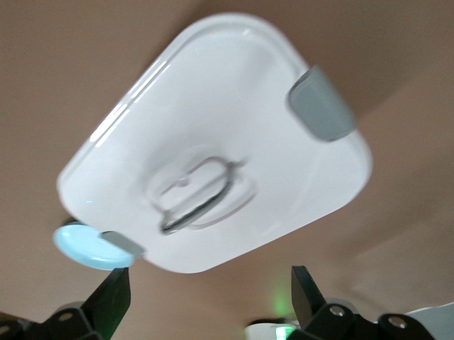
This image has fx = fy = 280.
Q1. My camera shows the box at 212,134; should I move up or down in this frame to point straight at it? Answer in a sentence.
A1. In the wrist camera image, pointing straight at the box at 212,134 requires the gripper to move up.

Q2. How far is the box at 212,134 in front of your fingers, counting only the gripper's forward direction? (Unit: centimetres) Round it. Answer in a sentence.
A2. For the fingertips to be even with the box at 212,134, the arm must advance 10 cm.

